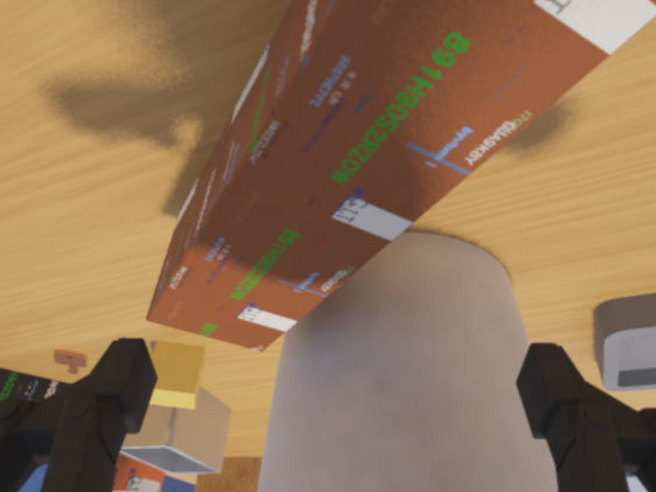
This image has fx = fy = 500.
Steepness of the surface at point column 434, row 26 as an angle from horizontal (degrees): 0°
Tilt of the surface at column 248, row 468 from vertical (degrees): 0°
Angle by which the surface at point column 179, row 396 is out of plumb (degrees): 88°
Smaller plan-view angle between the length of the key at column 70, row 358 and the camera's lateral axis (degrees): 72°
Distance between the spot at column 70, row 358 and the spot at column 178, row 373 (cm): 9 cm
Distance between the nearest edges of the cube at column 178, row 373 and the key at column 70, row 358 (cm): 5 cm
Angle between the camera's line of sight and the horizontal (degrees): 35°
